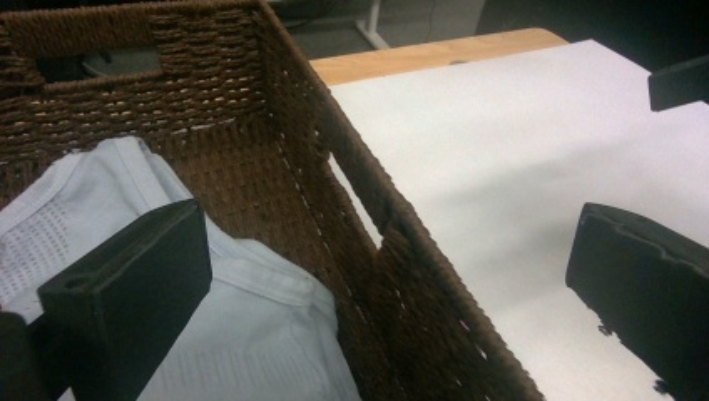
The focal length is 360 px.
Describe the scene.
A brown woven basket with cut-out handles sits beside a white surface with a light wooden edge. Pale bluish-white fabric lies inside the basket. Dark gripper fingers are visible on both sides of the view.
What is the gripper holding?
Nothing, its jaws are open.
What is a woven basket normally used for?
Storing or carrying things.
Need the closer of the basket near (393, 243) and the spot at pixel (495, 101) to the camera.
basket near (393, 243)
